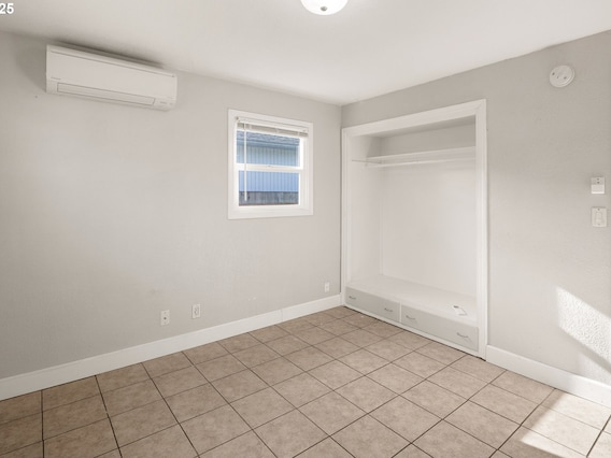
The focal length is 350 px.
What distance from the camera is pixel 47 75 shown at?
7.74 ft

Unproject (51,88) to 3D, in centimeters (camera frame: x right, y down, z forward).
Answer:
(-177, -98, 247)

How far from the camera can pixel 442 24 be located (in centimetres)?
226

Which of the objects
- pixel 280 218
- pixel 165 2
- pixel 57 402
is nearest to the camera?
pixel 165 2

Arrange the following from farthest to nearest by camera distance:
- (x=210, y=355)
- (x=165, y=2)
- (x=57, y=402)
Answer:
(x=210, y=355), (x=57, y=402), (x=165, y=2)

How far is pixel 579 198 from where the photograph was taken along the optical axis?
245 centimetres

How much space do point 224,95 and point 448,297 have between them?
121 inches

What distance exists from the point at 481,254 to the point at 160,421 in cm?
271

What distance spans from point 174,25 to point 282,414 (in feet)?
8.62

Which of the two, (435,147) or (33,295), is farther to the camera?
(435,147)

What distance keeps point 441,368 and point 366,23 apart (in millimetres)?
2631

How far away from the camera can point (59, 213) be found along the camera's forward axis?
8.58 ft

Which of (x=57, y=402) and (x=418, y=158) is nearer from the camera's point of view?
(x=57, y=402)

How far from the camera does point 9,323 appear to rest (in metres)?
2.47

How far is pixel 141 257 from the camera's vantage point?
298 cm

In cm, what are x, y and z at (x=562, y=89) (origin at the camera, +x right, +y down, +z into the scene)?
(184, -100, 250)

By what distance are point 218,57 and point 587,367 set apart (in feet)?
11.7

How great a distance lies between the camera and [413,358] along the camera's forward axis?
3.04 metres

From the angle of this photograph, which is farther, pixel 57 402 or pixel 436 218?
pixel 436 218

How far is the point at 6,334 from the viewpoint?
2465mm

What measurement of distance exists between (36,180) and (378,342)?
10.2 feet

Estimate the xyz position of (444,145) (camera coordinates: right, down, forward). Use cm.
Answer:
(153, -92, 386)

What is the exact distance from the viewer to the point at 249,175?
3.67 m
